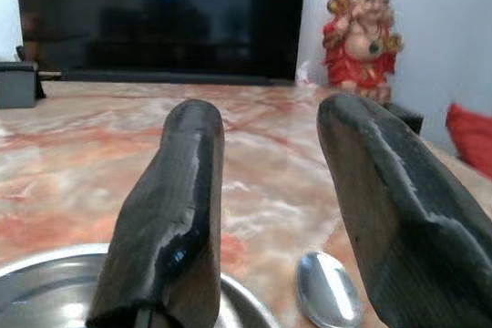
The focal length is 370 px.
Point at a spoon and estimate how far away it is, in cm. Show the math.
Pixel: (329, 297)
Edge pixels: (302, 311), (352, 283)
Span in the image = √((352 − 302)² + (311 − 283)²) = 57 px
Actual span ≈ 3.6 cm
Distance = focal length × actual span / span in the image = 370 × 3.6 / 57 = 23.4 cm
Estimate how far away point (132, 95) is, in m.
0.748
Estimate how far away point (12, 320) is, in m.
0.175
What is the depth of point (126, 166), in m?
0.419
